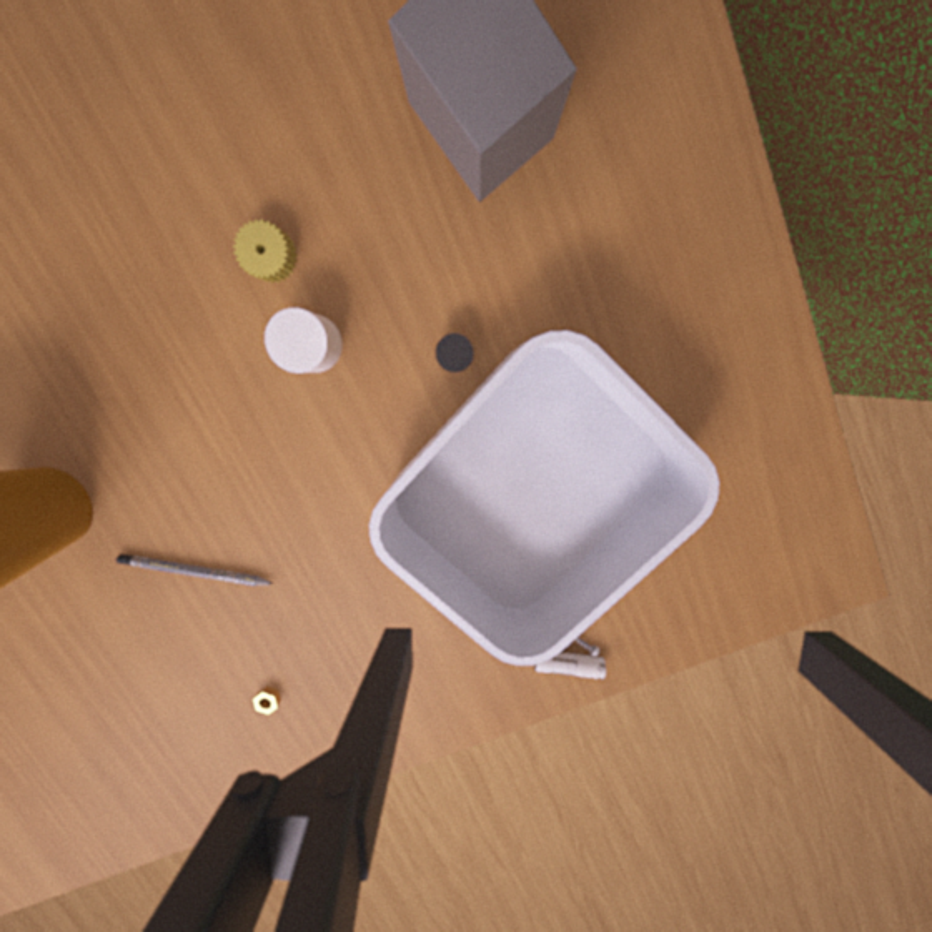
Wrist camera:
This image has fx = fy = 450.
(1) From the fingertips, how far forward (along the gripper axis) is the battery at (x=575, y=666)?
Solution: 172 mm.
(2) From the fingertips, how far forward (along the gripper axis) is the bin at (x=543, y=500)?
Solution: 182 mm.
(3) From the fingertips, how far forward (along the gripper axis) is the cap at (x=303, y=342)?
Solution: 154 mm.
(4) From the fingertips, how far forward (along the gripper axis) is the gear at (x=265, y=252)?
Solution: 169 mm.
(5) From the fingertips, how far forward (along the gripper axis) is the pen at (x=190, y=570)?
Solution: 179 mm.
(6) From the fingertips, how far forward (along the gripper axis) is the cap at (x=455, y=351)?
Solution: 165 mm.
